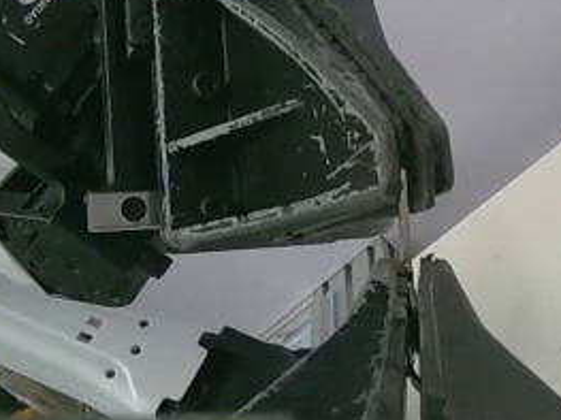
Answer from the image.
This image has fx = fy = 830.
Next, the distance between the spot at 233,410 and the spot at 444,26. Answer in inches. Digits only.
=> 15.4
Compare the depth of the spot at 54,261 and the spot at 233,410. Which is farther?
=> spot at 233,410
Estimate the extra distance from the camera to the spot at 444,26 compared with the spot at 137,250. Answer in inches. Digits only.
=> 14.3
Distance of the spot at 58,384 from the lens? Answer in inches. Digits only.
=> 19.7
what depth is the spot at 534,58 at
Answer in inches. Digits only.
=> 27.9
